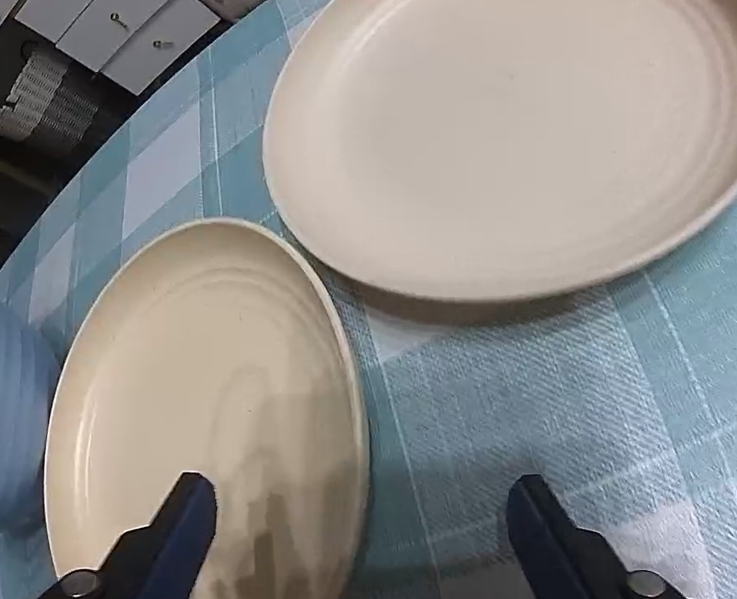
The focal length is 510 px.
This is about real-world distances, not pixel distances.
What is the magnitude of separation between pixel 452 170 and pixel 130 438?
18.7 cm

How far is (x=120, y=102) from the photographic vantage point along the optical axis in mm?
1391

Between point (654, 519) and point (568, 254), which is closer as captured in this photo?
point (654, 519)

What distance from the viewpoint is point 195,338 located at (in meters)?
0.21

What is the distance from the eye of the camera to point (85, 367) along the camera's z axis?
0.24 meters

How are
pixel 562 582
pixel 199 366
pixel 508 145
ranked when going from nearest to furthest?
pixel 562 582 → pixel 508 145 → pixel 199 366

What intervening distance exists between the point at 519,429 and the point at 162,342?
16.7 centimetres

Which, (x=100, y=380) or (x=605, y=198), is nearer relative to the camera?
(x=605, y=198)

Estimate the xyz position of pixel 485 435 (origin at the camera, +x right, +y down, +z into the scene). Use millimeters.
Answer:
(34, 38, 138)

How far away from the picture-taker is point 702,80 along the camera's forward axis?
133 mm

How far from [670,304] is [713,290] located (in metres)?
0.01

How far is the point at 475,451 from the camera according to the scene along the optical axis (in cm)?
13.8

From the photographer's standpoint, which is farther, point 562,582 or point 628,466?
point 628,466

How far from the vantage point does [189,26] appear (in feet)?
3.78

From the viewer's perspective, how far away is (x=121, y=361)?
23.8cm

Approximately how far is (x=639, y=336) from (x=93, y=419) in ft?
0.82

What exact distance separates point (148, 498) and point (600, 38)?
26.7cm

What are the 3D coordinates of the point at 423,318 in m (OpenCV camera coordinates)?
(0.017, 0.006, 0.162)

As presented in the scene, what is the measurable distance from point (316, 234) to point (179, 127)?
0.19 meters

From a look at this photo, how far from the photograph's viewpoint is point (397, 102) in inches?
7.80

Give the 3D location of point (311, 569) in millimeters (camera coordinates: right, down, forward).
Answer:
(-19, 88, 148)

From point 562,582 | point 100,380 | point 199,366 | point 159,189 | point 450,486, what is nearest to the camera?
point 562,582

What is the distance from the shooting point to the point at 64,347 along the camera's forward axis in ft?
0.95
